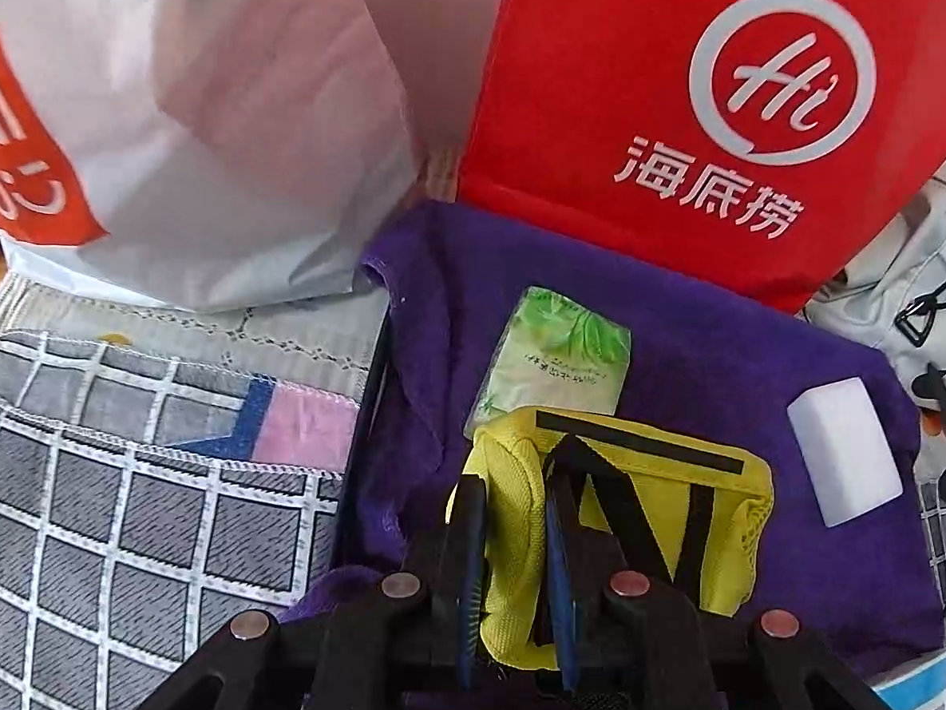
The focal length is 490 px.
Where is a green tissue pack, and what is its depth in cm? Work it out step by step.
Pixel: (558, 355)
Edge pixels: (493, 357), (617, 406)
Size in the image = √((617 - 493)² + (406 - 357)²) = 133 px
Actual size ≈ 5.8 cm
Depth = focal length × actual size / size in the image = 490 × 5.8 / 133 = 21.4 cm
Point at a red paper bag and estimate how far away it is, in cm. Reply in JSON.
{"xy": [717, 10], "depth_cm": 13.0}
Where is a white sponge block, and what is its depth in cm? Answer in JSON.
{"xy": [841, 450], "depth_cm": 22.9}
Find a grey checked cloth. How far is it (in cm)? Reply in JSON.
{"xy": [105, 529], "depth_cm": 14.3}
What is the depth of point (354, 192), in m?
0.188
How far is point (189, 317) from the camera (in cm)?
19.5
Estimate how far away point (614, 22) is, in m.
0.143
